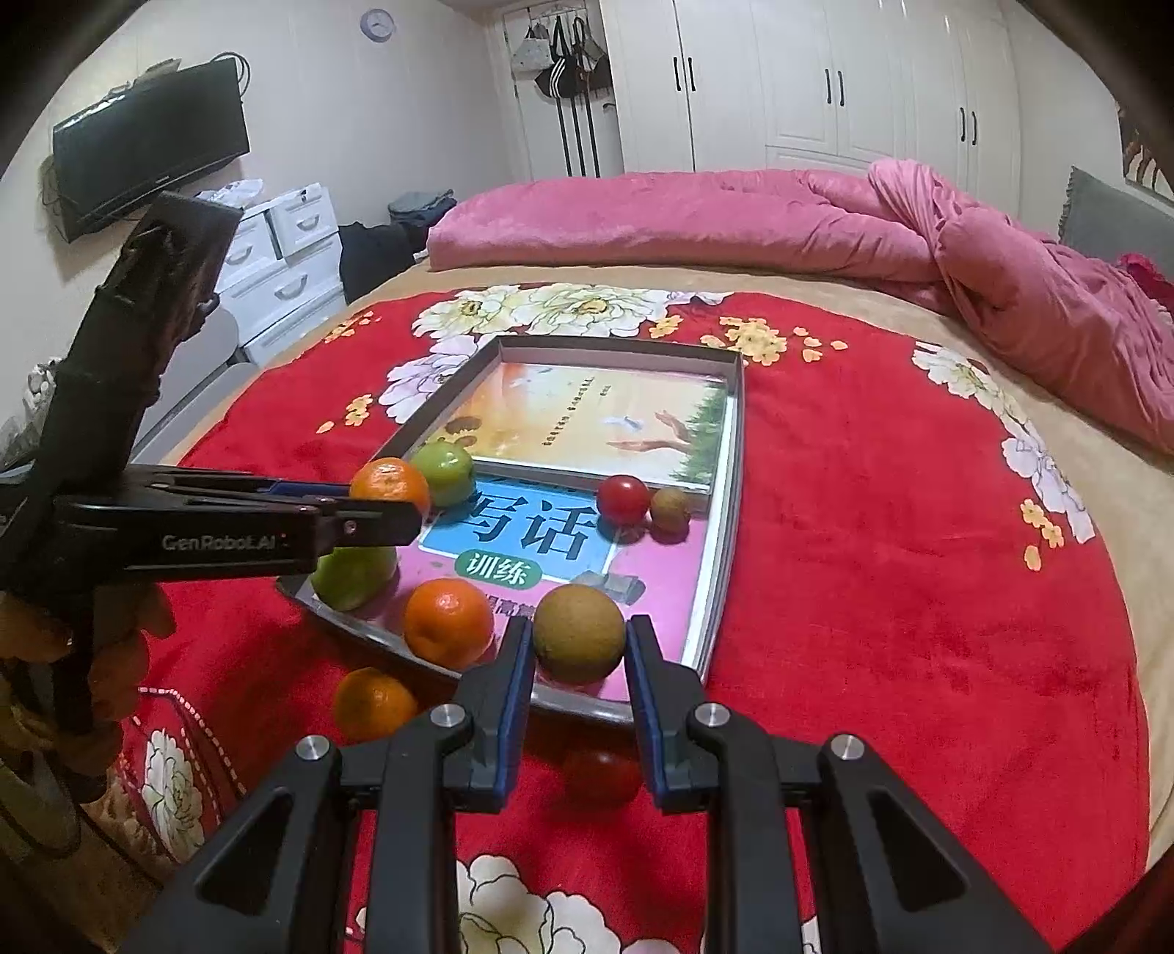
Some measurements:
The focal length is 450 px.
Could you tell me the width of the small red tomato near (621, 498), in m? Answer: about 0.030 m
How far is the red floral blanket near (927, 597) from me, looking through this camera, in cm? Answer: about 18.9 cm
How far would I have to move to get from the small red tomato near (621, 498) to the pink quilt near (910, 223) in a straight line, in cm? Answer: about 81.0 cm
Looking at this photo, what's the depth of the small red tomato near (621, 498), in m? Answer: about 0.242 m
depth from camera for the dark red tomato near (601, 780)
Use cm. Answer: about 15.1 cm
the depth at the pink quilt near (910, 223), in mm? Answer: about 513 mm
